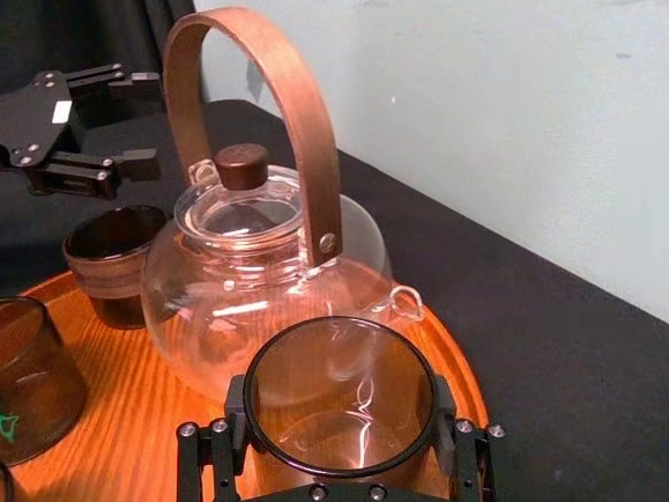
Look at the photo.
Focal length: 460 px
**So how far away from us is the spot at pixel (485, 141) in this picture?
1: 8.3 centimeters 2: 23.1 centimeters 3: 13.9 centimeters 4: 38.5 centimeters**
4

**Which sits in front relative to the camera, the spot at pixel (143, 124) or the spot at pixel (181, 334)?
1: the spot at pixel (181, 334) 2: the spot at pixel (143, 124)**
1

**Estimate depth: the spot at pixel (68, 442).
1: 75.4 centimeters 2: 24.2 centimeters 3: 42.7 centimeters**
2

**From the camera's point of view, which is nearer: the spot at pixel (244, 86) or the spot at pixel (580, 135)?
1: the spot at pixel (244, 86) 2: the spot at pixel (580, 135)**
2

